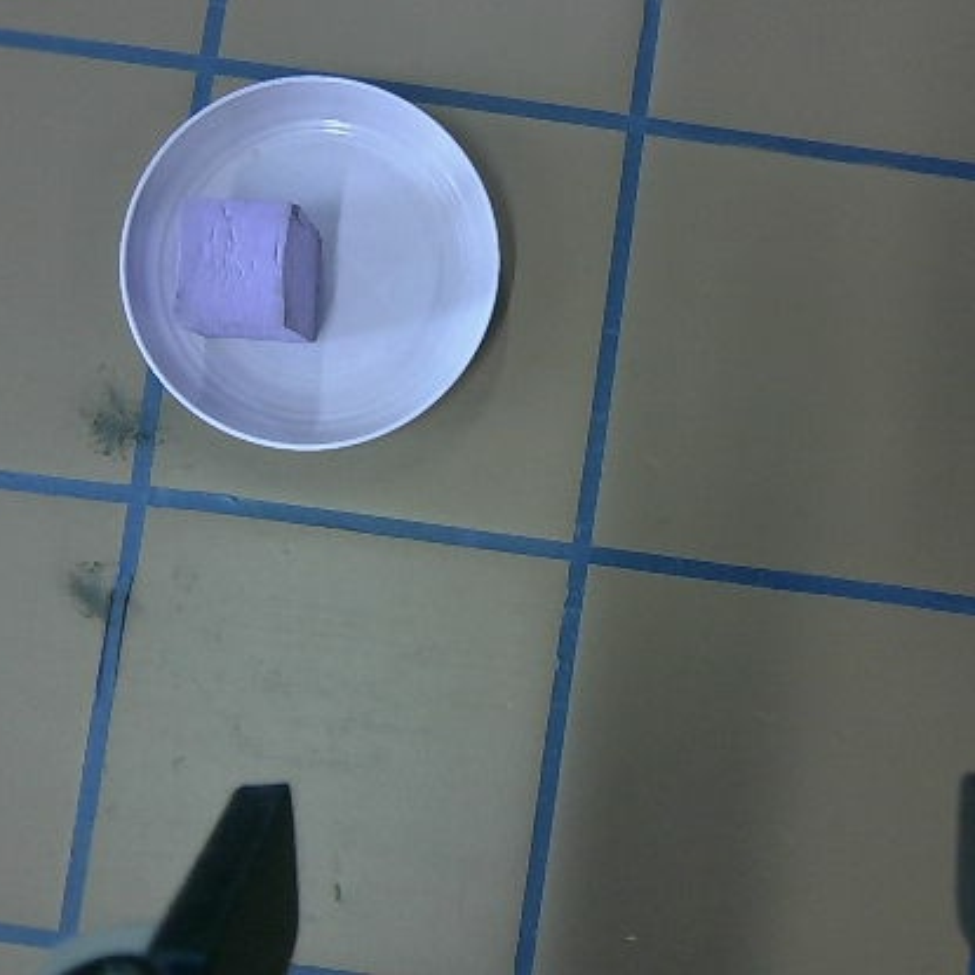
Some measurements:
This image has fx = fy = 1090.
Determine the physical width of the purple block @ (252, 252). (in mm) Reply in plain English.
Close to 72 mm.
What distance separates the plate @ (377, 175) from the purple block @ (252, 252) in mm? Reply in plain English.
About 97 mm apart.
How wide must the gripper open to fit around the plate in mm? Reply in plain English.
About 199 mm.
